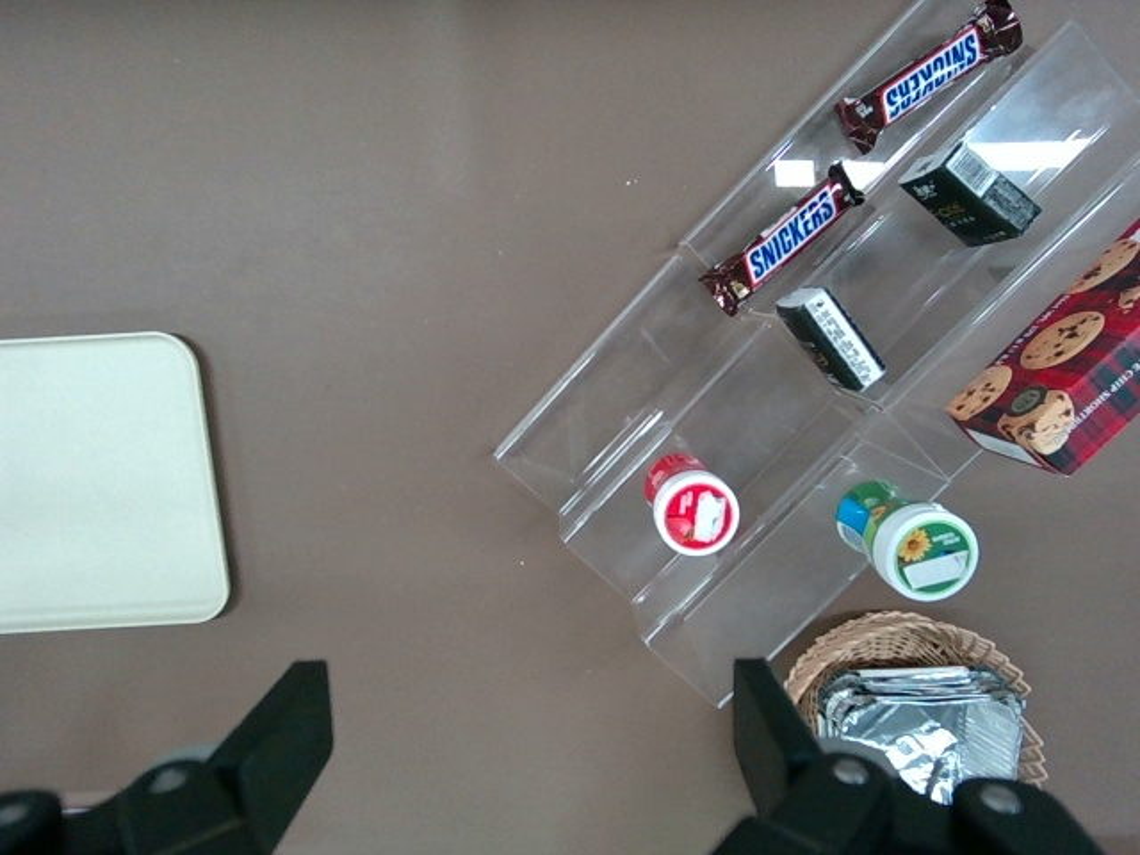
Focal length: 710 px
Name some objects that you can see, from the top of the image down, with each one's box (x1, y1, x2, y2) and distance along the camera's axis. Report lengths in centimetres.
- clear plastic organizer: [495, 25, 1140, 704]; 59.6 cm
- small black box: [900, 142, 1040, 246]; 43.4 cm
- chocolate bar: [700, 164, 864, 315]; 49.2 cm
- small black box: [775, 289, 885, 392]; 43.9 cm
- white green lidded container: [645, 452, 739, 556]; 39.9 cm
- white green lidded container: [835, 481, 978, 602]; 38.2 cm
- wicker basket: [786, 613, 1047, 787]; 61.0 cm

